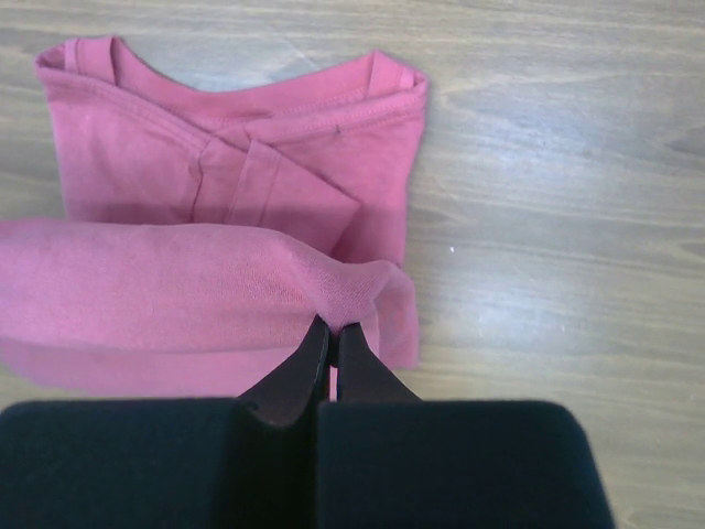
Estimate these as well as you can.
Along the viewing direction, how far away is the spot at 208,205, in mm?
It's roughly 284 mm from the lens.
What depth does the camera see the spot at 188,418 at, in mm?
Its depth is about 33 mm.
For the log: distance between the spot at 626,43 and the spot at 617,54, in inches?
It's about 0.3 in.
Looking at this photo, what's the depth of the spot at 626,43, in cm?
Maybe 24.2 cm.
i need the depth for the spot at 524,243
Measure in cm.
27.9 cm or so.
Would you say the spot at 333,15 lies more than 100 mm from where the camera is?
yes
